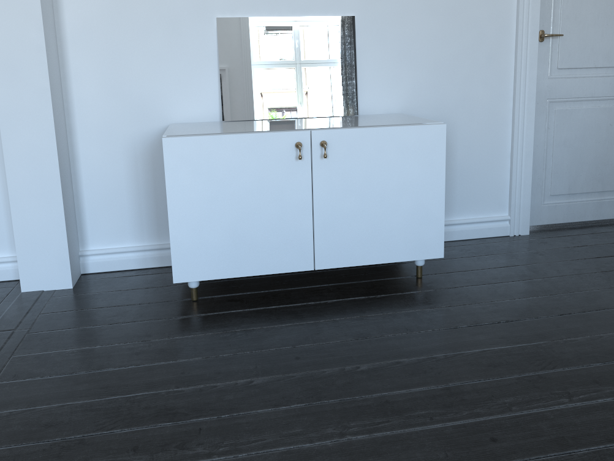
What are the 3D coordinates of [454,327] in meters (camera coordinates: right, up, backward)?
(0.56, -0.37, -2.11)

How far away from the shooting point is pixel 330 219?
7.66 ft

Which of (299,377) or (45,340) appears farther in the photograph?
(45,340)

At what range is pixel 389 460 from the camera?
145cm

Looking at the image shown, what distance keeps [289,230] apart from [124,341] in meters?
0.77

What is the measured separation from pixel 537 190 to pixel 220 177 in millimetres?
1969

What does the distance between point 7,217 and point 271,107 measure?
139cm

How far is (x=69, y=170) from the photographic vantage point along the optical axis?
2.59m

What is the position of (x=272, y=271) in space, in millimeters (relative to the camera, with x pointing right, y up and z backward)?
(-146, -175, -2356)

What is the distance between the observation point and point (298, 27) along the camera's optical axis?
8.52ft

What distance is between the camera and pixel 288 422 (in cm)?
161

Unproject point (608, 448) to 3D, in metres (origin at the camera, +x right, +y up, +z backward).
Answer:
(0.78, -0.56, -1.47)

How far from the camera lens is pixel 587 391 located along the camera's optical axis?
1705mm

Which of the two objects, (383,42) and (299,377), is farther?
(383,42)

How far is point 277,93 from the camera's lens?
8.68 feet

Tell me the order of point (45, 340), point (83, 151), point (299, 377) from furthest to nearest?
point (83, 151) → point (45, 340) → point (299, 377)

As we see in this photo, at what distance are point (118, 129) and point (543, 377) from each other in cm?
209

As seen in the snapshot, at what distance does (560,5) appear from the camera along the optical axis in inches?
114

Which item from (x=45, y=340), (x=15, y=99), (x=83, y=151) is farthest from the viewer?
(x=83, y=151)

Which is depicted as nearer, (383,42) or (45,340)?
(45,340)

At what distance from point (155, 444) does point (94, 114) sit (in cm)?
164

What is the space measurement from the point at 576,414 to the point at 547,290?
0.90 m

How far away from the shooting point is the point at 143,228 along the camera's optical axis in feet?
9.06
